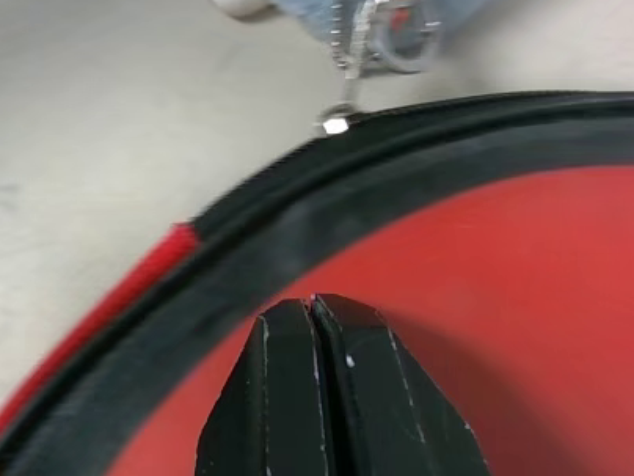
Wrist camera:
The estimated depth of the surface at (x=593, y=398) from the camera is 10.1cm.
The estimated depth of the surface at (x=209, y=110) from the camera is 13.7cm.
The distance between the lens and the surface at (x=402, y=194) is 11.5cm.
From where the picture was taken, the surface at (x=137, y=286) is about 10.2cm away.
In this image, the depth of the surface at (x=88, y=252) is roughly 12.3cm.
The surface at (x=593, y=398) lies at a distance from the surface at (x=416, y=247) of about 3.6cm.
The actual distance between the surface at (x=350, y=55) and the surface at (x=88, y=252) is close to 6.6cm.
The distance from the camera to the surface at (x=416, y=247) is 11.0cm.
